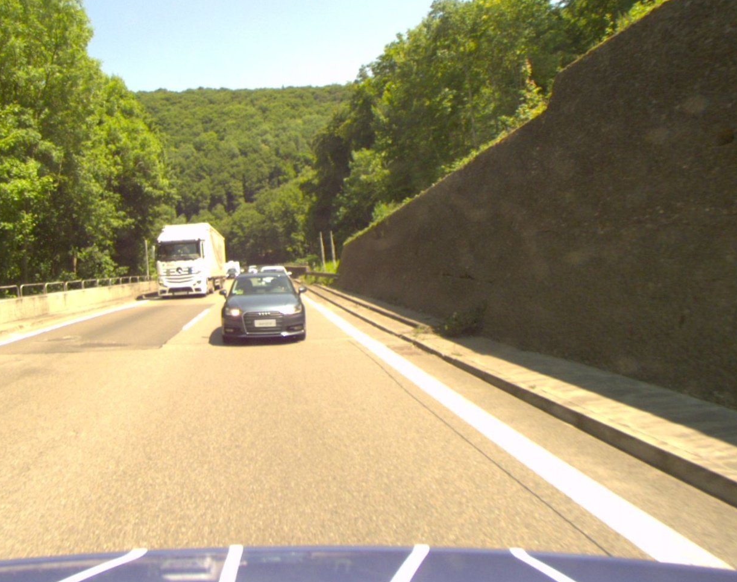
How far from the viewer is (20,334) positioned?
13539 millimetres

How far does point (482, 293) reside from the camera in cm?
1084

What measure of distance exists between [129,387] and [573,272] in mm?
6245

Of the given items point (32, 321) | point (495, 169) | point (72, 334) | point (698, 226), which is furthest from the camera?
point (32, 321)

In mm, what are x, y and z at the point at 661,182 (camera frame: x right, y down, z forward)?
(3072, -1214, 7006)

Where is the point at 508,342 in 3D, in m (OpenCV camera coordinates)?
(2.00, 0.79, 9.37)

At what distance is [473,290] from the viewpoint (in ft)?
36.8

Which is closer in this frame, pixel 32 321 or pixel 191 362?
pixel 191 362

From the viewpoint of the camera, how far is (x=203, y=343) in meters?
11.5

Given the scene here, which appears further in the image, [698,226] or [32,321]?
[32,321]

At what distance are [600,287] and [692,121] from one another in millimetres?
2008

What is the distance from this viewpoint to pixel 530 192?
10006 mm

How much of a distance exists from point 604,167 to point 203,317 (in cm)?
1276

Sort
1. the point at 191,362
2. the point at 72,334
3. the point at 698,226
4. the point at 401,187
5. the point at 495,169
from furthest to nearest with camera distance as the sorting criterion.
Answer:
the point at 401,187
the point at 72,334
the point at 495,169
the point at 191,362
the point at 698,226

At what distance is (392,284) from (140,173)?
31808mm

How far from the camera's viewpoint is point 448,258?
1317 cm

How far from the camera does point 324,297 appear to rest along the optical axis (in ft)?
78.1

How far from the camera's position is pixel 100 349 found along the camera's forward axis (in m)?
11.0

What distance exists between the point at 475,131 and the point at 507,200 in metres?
40.3

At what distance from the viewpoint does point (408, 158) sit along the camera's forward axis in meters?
60.4

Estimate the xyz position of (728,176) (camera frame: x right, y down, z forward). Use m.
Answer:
(3.24, -1.10, 6.13)

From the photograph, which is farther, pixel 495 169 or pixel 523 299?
pixel 495 169

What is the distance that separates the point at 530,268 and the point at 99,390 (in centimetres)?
675
